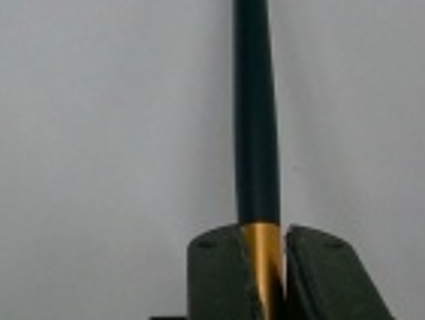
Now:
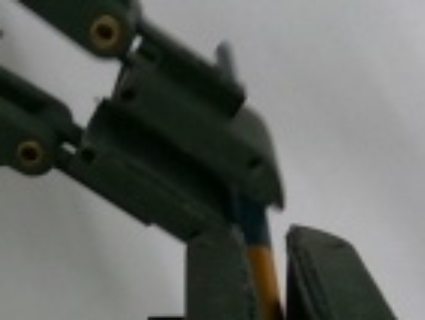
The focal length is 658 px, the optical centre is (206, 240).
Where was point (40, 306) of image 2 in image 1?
out of view
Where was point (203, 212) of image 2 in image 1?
moved
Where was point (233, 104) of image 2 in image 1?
moved
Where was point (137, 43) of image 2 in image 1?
moved
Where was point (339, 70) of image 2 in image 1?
out of view
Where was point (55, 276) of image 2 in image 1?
out of view
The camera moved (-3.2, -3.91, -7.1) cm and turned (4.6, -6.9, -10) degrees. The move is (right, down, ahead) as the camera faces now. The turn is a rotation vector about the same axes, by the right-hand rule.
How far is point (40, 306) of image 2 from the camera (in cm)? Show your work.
Same point in image 1: out of view, so can't triangulate
Depth ~ 22.6 cm
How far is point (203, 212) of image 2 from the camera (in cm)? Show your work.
Same point in image 1: it moved, so can't triangulate
Depth ~ 13.8 cm
